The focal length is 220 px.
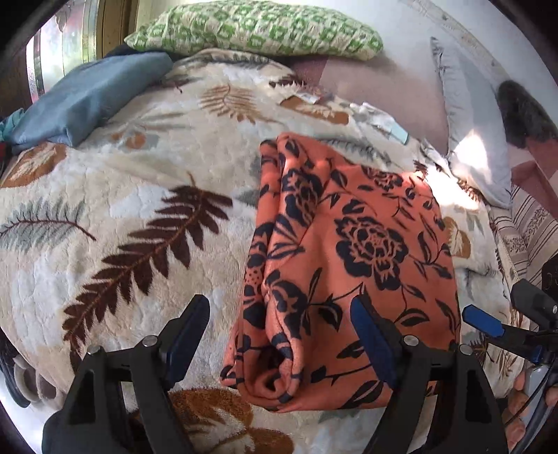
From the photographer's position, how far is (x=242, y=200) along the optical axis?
0.210 metres

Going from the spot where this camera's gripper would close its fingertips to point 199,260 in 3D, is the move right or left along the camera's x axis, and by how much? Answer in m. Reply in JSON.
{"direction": "left", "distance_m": 0.063}

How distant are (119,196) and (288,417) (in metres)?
0.242

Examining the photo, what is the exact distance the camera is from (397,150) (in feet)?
1.353

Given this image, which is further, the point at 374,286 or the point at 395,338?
the point at 374,286

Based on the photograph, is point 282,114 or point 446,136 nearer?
point 282,114

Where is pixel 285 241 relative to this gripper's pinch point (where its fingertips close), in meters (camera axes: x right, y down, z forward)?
(0.005, -0.034, 0.005)

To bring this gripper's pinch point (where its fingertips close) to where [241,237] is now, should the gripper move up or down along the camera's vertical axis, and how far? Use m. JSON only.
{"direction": "up", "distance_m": 0.037}

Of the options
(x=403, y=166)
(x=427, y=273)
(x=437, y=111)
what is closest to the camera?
(x=427, y=273)

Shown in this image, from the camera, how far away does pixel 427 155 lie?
0.455 metres

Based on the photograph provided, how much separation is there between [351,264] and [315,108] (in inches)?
15.37

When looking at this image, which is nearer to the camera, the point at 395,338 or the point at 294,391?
the point at 395,338

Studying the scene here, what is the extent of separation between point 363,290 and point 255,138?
23.9 centimetres

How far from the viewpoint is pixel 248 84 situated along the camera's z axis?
0.372 metres

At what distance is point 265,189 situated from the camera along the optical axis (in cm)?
16.6

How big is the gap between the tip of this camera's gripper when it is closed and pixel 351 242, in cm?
7.1

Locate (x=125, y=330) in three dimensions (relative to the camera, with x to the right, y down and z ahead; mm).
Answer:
(-111, 65, 116)

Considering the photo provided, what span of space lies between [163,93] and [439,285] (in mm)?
509

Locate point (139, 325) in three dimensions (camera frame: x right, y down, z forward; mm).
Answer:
(-100, 62, 122)

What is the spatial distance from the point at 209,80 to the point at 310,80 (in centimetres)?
28.7

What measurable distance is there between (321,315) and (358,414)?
0.114 m

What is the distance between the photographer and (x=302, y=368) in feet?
0.308

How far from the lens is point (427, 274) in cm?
17.1

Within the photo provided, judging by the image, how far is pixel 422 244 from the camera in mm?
188

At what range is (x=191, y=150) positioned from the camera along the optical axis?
226 mm

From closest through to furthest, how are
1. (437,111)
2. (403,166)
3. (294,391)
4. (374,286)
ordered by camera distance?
(294,391)
(374,286)
(403,166)
(437,111)

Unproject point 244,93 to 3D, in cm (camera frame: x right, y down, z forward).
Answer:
(-6.6, -28.7, 34.5)
